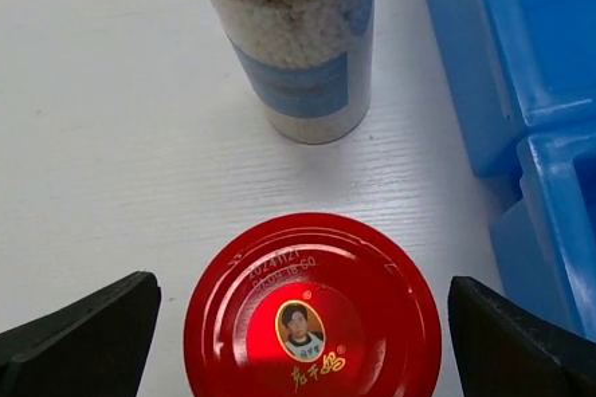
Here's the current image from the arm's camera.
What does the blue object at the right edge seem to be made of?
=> It seems to be made of plastic.
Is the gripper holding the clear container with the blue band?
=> No, that container is standing on the white surface beyond the gripper.
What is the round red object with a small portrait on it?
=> It is the lid of a jar.
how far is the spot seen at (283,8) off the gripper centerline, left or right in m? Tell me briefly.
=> 0.006 meters to the left.
